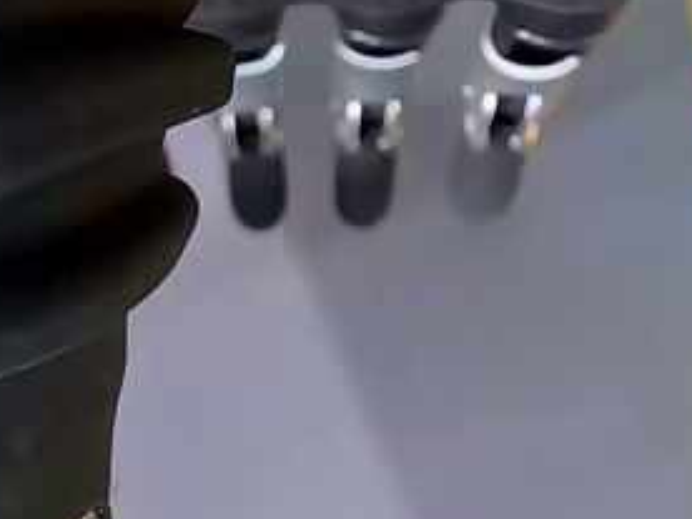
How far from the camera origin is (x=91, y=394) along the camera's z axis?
0.231 ft

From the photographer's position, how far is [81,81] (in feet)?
0.181

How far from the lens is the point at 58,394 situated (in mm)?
66

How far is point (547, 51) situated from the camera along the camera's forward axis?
0.459ft

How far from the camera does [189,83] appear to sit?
6.9cm

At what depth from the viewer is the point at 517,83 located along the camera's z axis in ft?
0.503

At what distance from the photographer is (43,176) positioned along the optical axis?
5.6cm

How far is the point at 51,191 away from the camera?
5.8 centimetres
